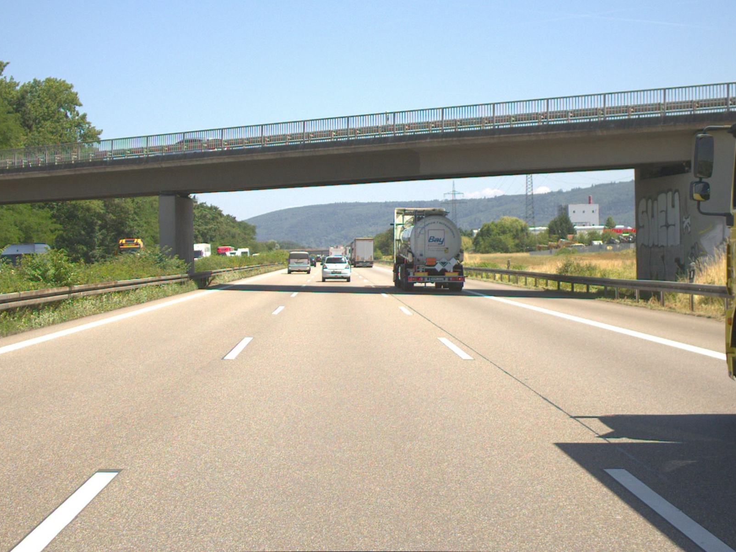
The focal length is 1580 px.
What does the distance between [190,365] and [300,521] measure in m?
12.5

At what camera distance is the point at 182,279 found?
2446 inches

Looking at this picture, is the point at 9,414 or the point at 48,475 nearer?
the point at 48,475

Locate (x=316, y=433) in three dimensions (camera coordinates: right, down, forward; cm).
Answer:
(-44, 134, 1349)

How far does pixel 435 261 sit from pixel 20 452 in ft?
176

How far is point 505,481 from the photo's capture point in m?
10.7

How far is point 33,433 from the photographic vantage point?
13.4m

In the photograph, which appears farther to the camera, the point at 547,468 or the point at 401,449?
the point at 401,449

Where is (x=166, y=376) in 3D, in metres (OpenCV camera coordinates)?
(-2.47, 1.23, 19.31)

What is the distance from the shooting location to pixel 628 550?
8.28 meters

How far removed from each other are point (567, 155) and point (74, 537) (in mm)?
54047

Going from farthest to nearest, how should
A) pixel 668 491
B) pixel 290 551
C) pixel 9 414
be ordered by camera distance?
pixel 9 414, pixel 668 491, pixel 290 551

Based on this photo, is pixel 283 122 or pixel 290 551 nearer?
pixel 290 551

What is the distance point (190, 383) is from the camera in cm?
1849

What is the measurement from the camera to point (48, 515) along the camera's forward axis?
9.22 meters

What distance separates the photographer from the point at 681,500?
32.6 ft

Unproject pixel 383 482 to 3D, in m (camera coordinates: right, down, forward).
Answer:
(0.11, 1.38, 10.58)

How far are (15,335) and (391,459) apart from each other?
59.8 feet

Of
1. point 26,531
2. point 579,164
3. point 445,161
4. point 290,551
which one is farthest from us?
point 445,161

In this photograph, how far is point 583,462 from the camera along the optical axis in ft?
38.0

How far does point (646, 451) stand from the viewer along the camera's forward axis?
12.4 meters

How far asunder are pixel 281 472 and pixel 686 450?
3.40m

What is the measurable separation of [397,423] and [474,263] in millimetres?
52545
